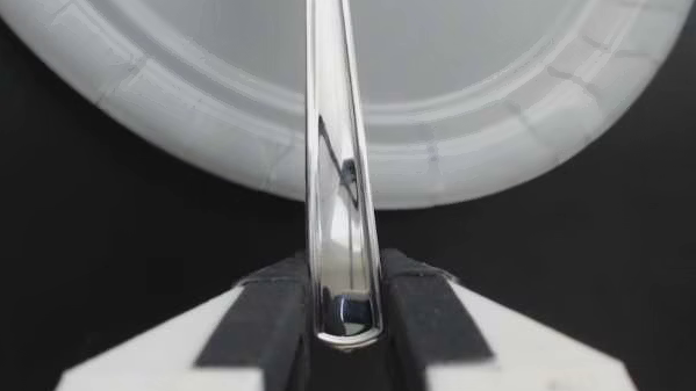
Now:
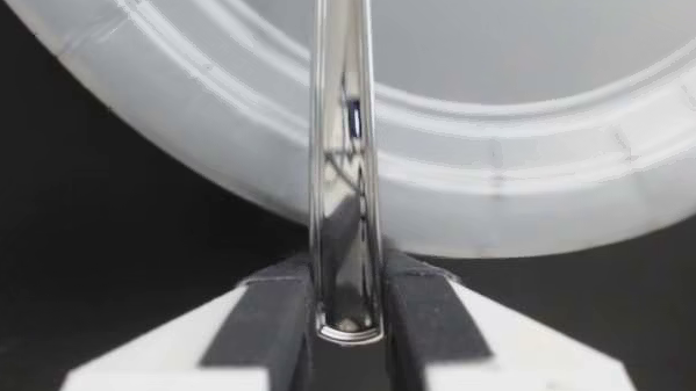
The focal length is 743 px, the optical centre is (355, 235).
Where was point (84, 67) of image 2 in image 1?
[116, 109]
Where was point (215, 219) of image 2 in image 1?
[228, 212]
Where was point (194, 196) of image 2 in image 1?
[209, 197]
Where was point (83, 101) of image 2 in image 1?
[116, 139]
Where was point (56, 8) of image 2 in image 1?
[90, 72]
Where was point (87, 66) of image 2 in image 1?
[118, 108]
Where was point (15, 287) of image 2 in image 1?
[87, 288]
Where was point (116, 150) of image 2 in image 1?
[146, 170]
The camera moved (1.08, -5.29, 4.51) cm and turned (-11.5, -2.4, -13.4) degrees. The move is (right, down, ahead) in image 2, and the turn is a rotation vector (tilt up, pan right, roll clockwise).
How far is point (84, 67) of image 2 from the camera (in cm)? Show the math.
Same point in image 1: (116, 109)
Lens distortion: small
Corrected for the turn = (116, 109) rotated by (11.5, 2.4, 13.4) degrees = (191, -101)
Disparity in y = -101 - 67 = -168 px
Pixels from centre = -101 - 235 = -336 px
Depth = (focal length · move down - pixels from centre · move ahead) / disparity = (743 · (-5.29) - (-336) · 4.51) / (-168) = (-3930.47 - (-1515.36)) / (-168) = -2415.11 / (-168) = 14.4 cm
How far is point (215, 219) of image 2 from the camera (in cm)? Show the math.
Same point in image 1: (228, 212)
Lens distortion: small
Corrected for the turn = (228, 212) rotated by (11.5, 2.4, 13.4) degrees = (283, 35)
Disparity in y = 35 - 219 = -184 px
Pixels from centre = 35 - 235 = -200 px
Depth = (focal length · move down - pixels from centre · move ahead) / disparity = (743 · (-5.29) - (-200) · 4.51) / (-184) = (-3930.47 - (-902)) / (-184) = -3028.47 / (-184) = 16.5 cm
